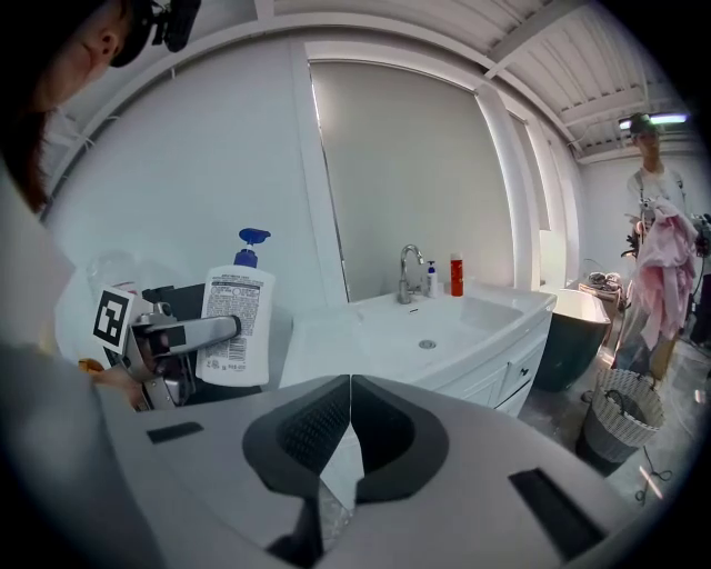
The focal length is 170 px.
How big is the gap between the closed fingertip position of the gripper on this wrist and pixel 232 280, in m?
0.167

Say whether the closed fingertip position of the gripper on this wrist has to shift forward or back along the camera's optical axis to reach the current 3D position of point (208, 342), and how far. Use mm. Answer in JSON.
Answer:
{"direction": "forward", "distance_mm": 28}

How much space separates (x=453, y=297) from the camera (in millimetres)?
759

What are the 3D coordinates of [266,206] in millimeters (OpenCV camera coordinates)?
(-371, -346, 612)

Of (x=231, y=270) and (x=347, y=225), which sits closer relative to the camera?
(x=231, y=270)

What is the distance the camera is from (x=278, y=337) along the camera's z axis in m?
0.715

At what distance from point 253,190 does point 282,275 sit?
38.8 cm

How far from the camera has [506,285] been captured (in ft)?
3.926

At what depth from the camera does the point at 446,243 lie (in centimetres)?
98.2

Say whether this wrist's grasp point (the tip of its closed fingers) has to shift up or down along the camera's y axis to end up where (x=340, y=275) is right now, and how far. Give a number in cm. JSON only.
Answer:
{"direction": "up", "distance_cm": 11.3}

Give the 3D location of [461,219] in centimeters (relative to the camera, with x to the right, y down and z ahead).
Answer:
(72.4, -47.3, 98.3)

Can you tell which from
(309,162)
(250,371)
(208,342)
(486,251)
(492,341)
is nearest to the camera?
(208,342)

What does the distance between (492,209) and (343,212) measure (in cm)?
119.0

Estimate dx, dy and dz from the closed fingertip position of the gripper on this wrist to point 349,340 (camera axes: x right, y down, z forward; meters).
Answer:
(-0.011, 0.113, 0.420)

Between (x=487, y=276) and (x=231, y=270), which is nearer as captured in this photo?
(x=231, y=270)

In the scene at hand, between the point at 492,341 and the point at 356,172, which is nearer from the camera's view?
the point at 492,341

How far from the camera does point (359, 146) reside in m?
0.775

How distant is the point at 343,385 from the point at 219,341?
0.144 m

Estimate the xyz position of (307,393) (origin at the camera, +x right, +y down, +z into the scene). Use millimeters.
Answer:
(-25, 54, 76)

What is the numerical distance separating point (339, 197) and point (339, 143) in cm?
32.5

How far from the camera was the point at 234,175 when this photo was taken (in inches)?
21.88

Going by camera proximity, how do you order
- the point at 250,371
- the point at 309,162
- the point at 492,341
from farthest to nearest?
the point at 309,162 > the point at 492,341 > the point at 250,371

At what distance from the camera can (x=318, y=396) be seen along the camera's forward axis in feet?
0.244

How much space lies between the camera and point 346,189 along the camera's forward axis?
807mm

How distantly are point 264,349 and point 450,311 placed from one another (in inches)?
30.95

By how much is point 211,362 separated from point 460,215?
134.0 cm

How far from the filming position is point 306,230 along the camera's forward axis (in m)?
0.664
